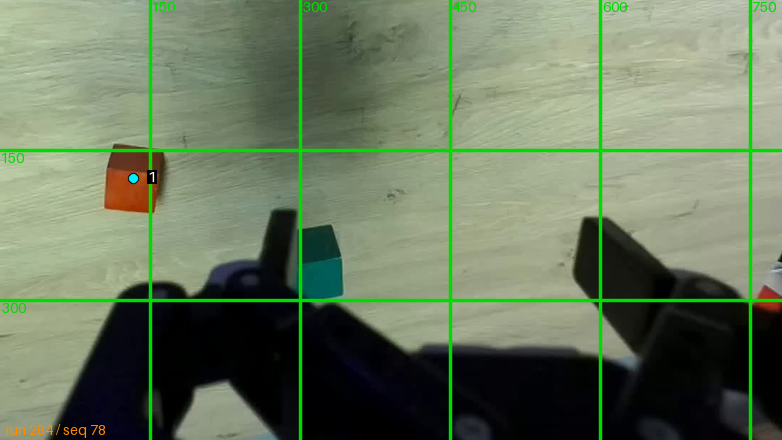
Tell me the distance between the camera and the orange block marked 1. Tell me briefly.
42.0 centimetres.
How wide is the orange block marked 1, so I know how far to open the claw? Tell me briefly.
Around 4.3 centimetres, I'd say.
